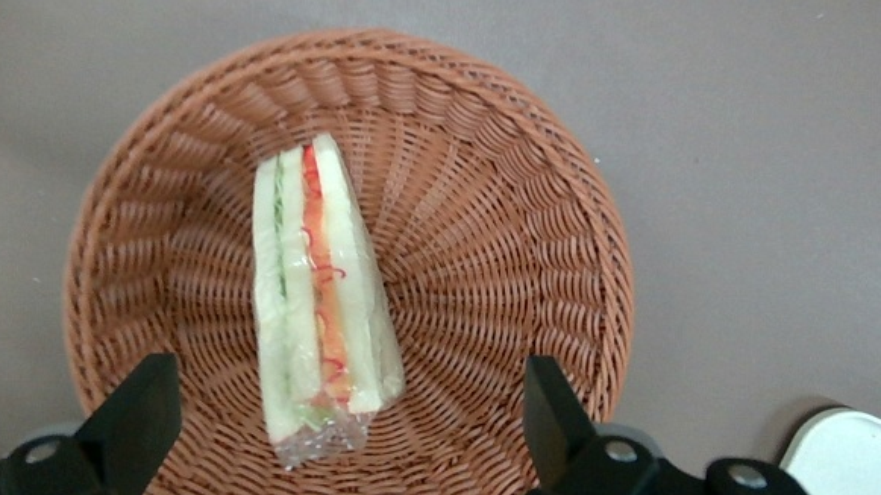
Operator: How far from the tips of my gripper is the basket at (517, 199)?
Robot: It's 0.200 m.
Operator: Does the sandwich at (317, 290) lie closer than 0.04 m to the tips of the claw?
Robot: no
